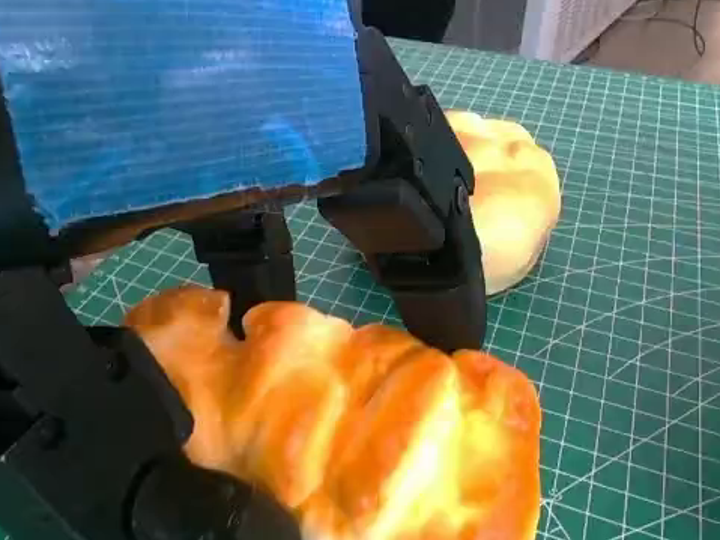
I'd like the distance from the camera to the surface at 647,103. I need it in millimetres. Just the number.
318

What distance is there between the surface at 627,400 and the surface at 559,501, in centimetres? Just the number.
4

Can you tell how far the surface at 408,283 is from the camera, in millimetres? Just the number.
132

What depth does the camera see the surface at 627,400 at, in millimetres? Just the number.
182

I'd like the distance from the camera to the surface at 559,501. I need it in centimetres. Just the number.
16

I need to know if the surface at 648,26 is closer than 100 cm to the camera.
No.

